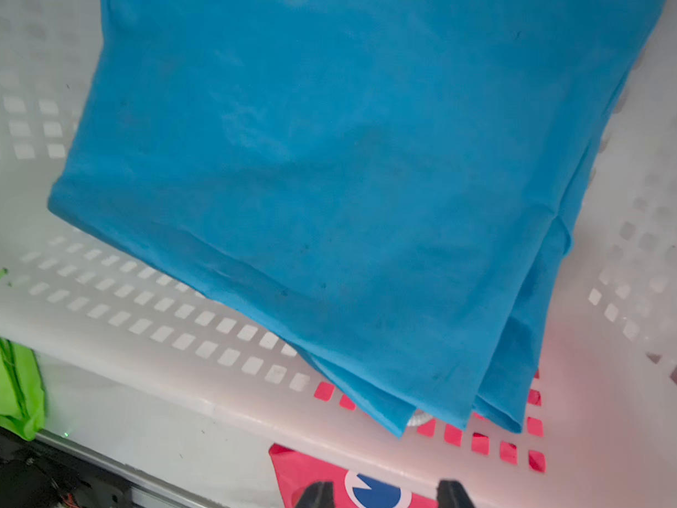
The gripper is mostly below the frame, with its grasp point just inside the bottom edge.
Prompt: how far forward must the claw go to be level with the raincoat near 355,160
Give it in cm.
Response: That'd be 9.0 centimeters.

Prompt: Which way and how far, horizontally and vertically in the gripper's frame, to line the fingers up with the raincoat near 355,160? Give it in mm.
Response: The gripper should go 14 millimeters to the left and 66 millimeters up.

